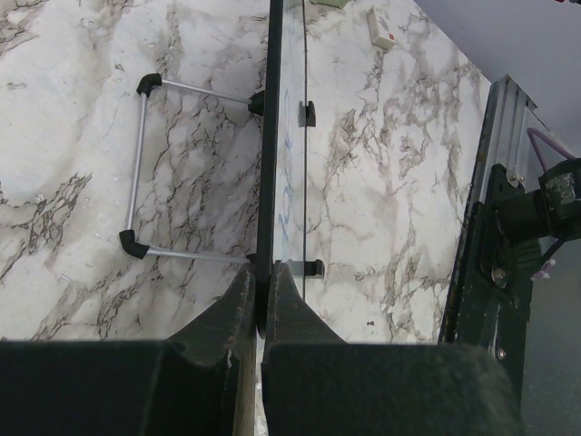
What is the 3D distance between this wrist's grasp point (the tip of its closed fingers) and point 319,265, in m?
0.213

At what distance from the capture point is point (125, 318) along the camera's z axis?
0.276m

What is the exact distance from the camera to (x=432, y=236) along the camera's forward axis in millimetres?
480

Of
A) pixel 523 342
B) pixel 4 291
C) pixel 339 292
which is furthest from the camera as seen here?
pixel 523 342

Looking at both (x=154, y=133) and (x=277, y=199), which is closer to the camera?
(x=277, y=199)

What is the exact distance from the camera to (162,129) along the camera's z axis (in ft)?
1.098

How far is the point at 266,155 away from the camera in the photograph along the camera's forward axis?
0.145m

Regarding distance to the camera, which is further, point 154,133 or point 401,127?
point 401,127

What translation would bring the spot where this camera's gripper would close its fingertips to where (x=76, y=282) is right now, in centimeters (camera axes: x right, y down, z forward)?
(-13.8, 2.4, 11.8)

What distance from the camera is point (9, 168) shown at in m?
0.266

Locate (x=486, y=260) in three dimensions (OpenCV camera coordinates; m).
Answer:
(0.252, 0.055, 0.508)

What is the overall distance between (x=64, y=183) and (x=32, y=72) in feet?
0.300

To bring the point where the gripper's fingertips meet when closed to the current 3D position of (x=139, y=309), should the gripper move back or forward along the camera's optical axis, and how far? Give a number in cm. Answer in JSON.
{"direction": "forward", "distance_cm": 13.4}

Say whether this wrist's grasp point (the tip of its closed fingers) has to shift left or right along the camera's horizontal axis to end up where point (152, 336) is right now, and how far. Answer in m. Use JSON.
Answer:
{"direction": "left", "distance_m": 0.091}

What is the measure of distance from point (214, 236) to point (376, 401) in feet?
1.009

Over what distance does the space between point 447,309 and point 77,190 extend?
398 mm

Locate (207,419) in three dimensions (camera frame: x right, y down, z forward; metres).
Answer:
(-0.011, 0.027, 0.052)

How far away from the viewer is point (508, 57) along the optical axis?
0.677 metres

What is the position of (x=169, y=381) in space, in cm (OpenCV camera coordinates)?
(-1.1, 1.5, 3.5)

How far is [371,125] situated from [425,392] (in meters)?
0.475

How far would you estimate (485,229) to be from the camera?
52.6 cm

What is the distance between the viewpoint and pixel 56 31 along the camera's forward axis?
312 millimetres

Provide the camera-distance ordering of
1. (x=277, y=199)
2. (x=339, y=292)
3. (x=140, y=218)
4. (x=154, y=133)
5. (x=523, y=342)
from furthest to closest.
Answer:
(x=523, y=342)
(x=339, y=292)
(x=154, y=133)
(x=140, y=218)
(x=277, y=199)

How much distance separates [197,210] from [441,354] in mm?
310

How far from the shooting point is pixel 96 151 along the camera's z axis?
301 millimetres

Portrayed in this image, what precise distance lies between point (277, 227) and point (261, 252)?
0.66 inches

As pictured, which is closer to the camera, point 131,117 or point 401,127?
point 131,117
